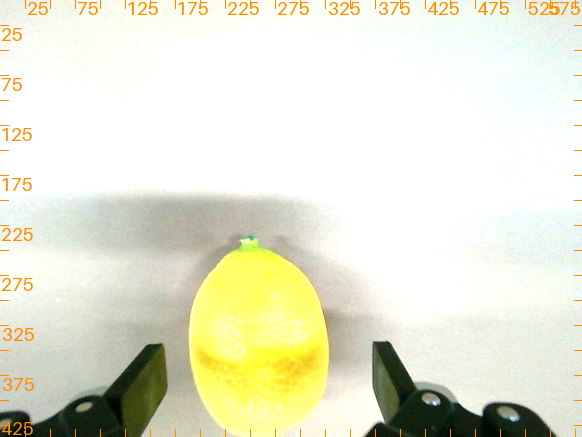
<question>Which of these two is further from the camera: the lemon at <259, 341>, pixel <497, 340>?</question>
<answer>pixel <497, 340></answer>
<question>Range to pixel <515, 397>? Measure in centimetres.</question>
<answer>21.1</answer>
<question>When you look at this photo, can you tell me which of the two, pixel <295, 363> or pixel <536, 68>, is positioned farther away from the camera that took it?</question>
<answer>pixel <536, 68></answer>
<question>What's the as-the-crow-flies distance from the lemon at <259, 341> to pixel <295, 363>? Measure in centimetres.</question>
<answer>1.8</answer>
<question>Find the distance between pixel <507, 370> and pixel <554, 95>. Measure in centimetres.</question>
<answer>16.1</answer>
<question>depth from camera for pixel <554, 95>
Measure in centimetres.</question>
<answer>19.4</answer>
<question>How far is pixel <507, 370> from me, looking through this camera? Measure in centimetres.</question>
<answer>20.9</answer>
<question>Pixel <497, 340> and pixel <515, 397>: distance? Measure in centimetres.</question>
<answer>3.8</answer>
